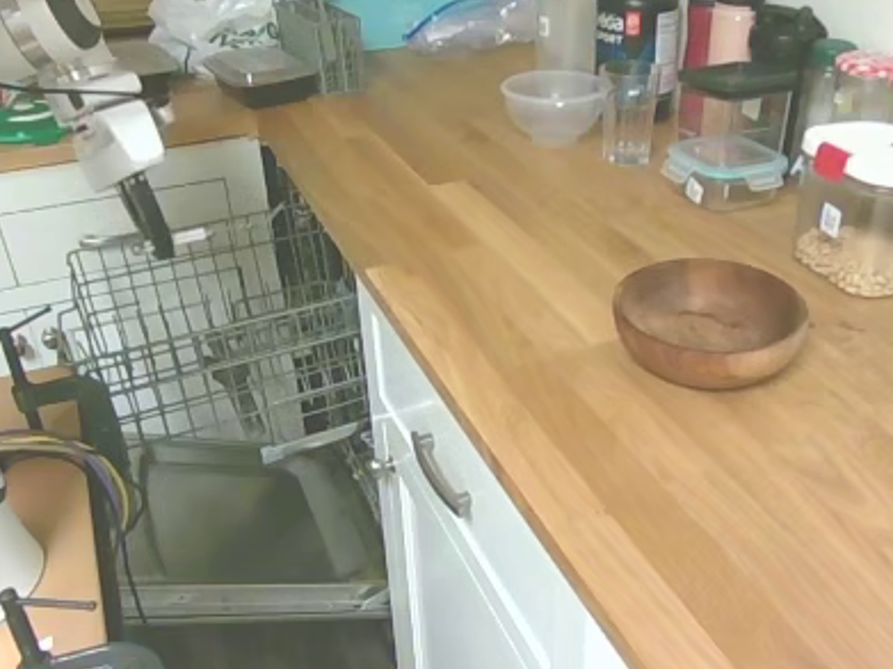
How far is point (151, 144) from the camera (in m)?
0.964
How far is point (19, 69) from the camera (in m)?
0.903
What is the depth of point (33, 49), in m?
0.891
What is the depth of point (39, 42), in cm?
89.0
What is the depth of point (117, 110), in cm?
95.1
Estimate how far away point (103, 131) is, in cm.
98.8
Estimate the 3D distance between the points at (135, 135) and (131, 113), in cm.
2.6
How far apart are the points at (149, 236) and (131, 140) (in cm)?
13.8
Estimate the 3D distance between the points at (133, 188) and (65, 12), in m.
0.210
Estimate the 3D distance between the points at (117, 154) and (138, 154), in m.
0.042
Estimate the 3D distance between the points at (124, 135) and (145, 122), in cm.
2.8
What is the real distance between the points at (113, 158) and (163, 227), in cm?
9.7
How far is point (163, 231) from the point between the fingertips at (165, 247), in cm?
2.2
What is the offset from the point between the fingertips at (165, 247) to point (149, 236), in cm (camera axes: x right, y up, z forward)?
-1.3, 1.3, -1.5
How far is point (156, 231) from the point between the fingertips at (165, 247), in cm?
2.5
